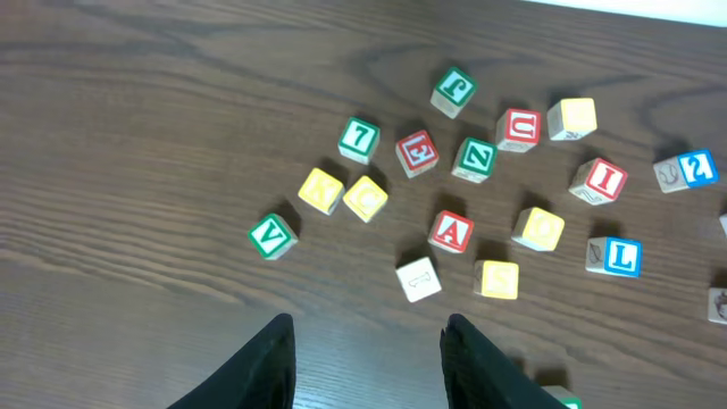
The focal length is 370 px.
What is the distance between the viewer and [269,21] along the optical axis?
1.276 ft

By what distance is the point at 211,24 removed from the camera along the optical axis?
1.281 ft

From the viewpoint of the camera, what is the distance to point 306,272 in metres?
0.349

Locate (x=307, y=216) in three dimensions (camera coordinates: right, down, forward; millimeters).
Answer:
(-57, 11, 357)

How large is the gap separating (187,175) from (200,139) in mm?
39

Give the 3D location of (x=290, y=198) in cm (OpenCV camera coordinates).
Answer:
(-7.4, -0.6, 36.0)

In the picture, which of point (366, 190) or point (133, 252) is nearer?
point (366, 190)

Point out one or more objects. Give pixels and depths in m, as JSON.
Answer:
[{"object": "dark wooden table", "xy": [136, 172], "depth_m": 0.368}]

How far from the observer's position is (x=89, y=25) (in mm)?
394

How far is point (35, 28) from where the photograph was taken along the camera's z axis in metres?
0.395

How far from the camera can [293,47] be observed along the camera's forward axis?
0.384 meters

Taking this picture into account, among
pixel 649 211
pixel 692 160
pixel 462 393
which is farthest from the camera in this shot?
pixel 649 211

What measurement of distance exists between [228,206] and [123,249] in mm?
111

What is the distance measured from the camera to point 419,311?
34.2cm

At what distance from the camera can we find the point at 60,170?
1.215ft

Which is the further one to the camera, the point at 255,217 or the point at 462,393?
the point at 255,217

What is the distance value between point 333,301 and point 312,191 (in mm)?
105

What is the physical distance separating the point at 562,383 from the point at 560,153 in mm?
214
